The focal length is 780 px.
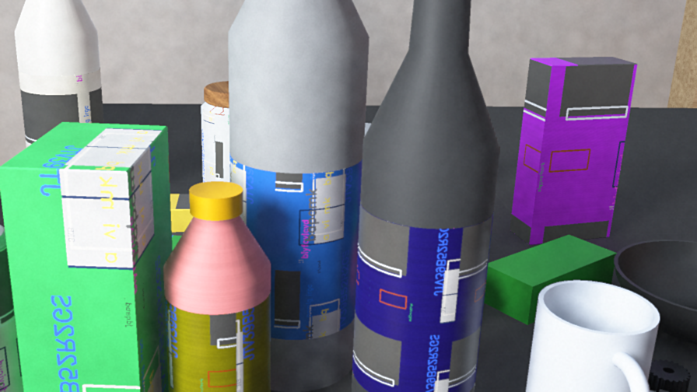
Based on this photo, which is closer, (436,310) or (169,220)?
(436,310)

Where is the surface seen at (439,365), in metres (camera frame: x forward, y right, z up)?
(0.442, 0.051, -0.096)

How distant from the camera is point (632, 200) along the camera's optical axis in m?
0.926

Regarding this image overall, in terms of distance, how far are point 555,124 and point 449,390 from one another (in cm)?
37.3

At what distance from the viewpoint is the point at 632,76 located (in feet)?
2.477

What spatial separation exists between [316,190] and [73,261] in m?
0.148

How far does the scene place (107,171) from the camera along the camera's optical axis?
39.5 cm

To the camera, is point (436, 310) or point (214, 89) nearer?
point (436, 310)

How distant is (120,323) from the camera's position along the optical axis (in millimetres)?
424

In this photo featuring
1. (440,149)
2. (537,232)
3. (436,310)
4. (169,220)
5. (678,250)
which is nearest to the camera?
(440,149)

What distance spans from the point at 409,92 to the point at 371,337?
14.2cm

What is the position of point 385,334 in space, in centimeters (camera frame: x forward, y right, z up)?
(44.1, 2.1, -7.8)

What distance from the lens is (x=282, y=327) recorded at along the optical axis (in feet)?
1.678

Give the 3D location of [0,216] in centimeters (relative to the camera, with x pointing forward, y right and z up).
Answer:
(80.1, -35.6, -2.1)

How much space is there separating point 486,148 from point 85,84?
0.483 meters

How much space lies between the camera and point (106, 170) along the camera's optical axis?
15.57 inches

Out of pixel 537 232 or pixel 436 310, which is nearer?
pixel 436 310

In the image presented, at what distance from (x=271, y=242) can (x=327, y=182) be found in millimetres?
53

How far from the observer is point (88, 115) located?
2.523ft

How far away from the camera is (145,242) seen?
1.433ft

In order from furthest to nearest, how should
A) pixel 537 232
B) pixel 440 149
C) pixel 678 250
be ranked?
pixel 537 232 > pixel 678 250 > pixel 440 149

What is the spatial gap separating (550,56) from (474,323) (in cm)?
256.5

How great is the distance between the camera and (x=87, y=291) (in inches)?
16.43
